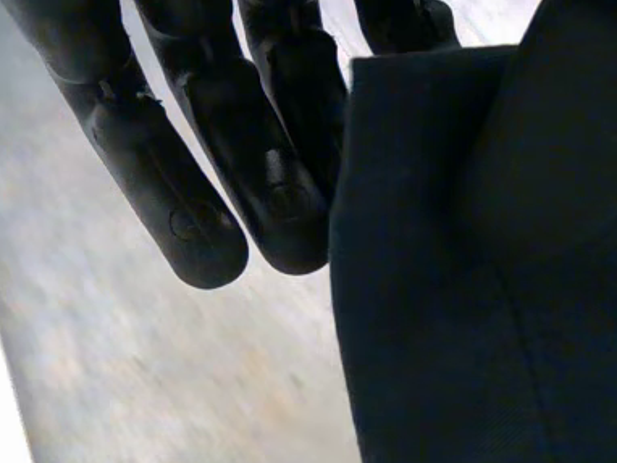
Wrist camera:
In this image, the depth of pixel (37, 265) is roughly 0.854 meters.
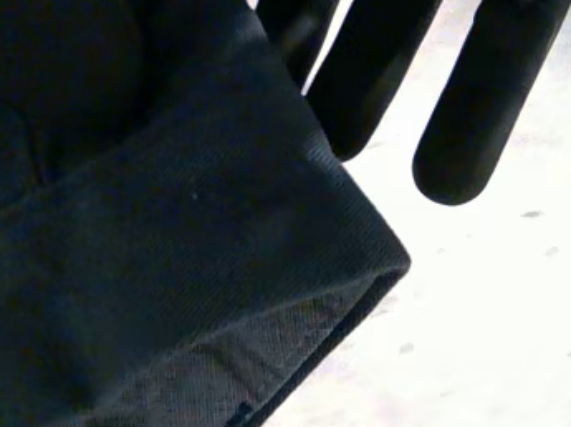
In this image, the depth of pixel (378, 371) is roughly 0.591 meters.
